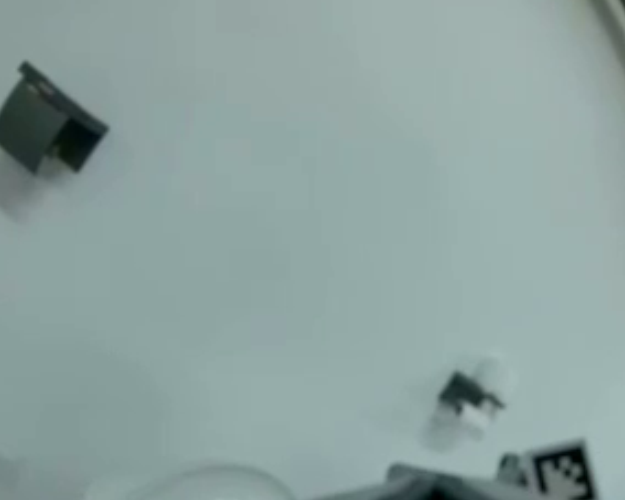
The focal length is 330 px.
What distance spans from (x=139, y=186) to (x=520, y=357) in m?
1.04

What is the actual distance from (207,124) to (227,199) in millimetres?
144

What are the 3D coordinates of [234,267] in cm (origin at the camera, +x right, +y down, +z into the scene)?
(-15.1, 3.2, 67.1)

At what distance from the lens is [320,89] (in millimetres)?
680

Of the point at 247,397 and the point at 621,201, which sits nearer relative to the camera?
the point at 247,397

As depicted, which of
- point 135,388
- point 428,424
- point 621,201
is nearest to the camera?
point 135,388

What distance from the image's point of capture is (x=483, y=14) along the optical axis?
0.73 meters

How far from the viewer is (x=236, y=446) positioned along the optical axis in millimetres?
682

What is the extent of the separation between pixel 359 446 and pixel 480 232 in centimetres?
63.0

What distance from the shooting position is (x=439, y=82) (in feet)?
2.38

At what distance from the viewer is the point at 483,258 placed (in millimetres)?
774

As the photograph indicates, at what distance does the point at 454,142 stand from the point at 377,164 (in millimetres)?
208

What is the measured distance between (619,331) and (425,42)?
4.212 ft

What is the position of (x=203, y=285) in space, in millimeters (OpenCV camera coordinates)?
(-210, 63, 662)

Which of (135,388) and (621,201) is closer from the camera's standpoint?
(135,388)

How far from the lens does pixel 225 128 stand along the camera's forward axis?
25.73 inches

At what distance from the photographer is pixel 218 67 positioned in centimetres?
64.1

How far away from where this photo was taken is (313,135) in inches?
26.94

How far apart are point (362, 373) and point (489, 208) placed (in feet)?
1.73

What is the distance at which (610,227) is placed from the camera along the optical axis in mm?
875

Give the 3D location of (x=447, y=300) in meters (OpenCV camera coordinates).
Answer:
(0.327, 0.120, 0.761)

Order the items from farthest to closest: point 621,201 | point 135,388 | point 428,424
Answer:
point 621,201 → point 428,424 → point 135,388

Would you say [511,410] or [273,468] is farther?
[511,410]
